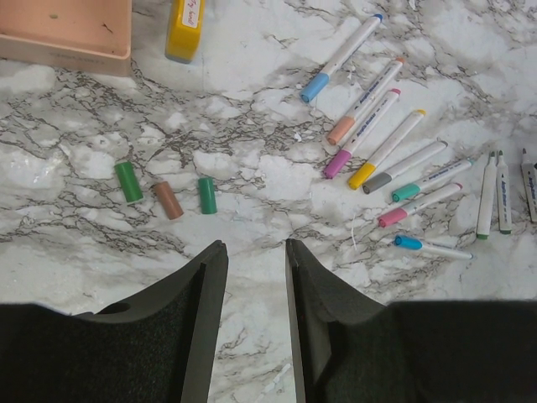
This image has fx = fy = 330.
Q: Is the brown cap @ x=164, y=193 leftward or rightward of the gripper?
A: Left.
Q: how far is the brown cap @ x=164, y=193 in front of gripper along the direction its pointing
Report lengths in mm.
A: Approx. 94 millimetres.
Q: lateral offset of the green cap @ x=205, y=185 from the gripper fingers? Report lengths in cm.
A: 4.6 centimetres left.
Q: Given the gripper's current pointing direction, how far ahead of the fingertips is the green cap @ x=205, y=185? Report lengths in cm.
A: Approx. 10.7 centimetres.
